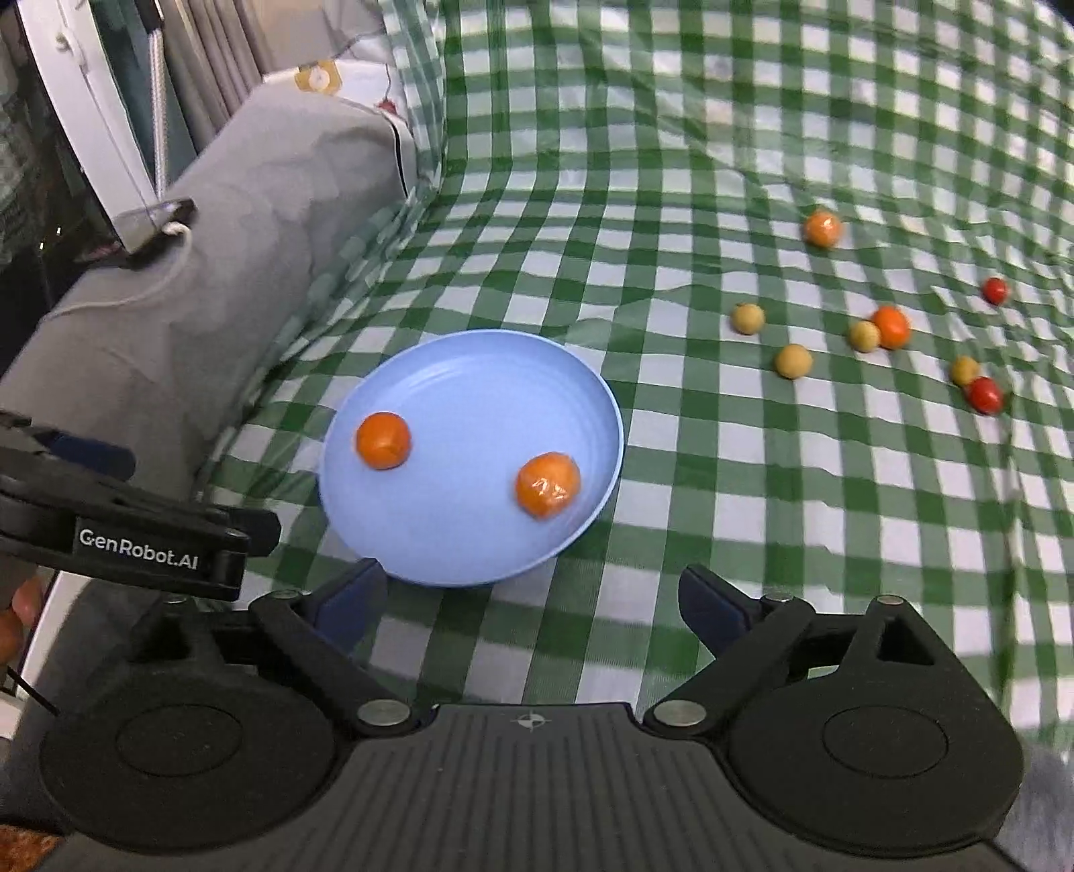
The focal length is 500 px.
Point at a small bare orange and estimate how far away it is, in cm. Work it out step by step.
Position in the image: (382, 440)
Edge pixels: (382, 412), (382, 469)
Apparent size = 469 - 412 = 57 px
True size ≈ 3.8 cm
Depth = focal length × true size / apparent size = 500 × 3.8 / 57 = 33.3 cm
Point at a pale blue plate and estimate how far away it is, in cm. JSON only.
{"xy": [486, 401], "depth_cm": 35.5}
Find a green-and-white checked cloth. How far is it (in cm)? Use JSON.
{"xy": [624, 174], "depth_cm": 51.2}
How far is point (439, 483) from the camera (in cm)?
32.3
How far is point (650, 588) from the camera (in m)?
0.271
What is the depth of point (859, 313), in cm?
37.2
